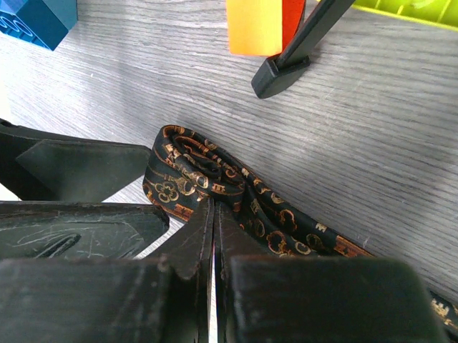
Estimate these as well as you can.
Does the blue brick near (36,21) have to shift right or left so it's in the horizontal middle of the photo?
Right.
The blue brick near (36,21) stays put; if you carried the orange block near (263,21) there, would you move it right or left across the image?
Left.
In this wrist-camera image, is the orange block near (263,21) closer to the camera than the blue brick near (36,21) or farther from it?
Closer.
